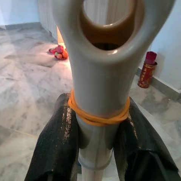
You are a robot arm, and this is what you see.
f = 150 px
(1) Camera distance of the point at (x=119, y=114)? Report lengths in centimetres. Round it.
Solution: 6
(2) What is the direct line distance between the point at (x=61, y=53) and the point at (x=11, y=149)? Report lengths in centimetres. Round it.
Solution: 113
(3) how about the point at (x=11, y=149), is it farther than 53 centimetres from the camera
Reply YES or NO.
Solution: YES
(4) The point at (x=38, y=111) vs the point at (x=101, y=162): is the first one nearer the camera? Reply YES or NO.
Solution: NO
